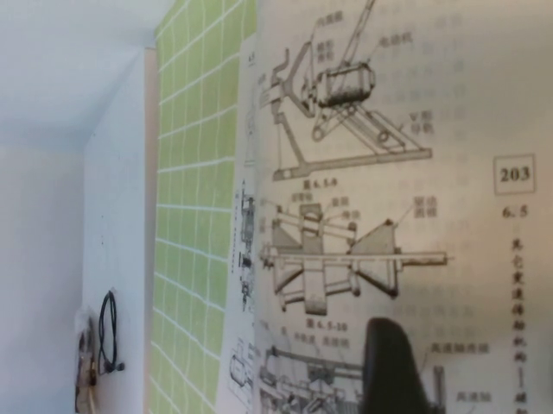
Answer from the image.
1. Distance of the page located at (389, 172) from the lens?
166mm
2. What's the 3D distance pixel (491, 165) to pixel (521, 20)?
41mm
3. What's the range from the camera to pixel (48, 254)?
1137mm
4. In terms of distance from the camera, does pixel (521, 20) exceed pixel (43, 368)?
nope
5. How much distance lies between pixel (53, 224) and the page located at (389, 172), point to point?
1104mm
6. need distance pixel (43, 368) to pixel (535, 297)
1189mm
7. Guess how far pixel (491, 165) is from the lens.
149mm
8. Estimate the distance that separates pixel (48, 254) and pixel (48, 199).
117mm
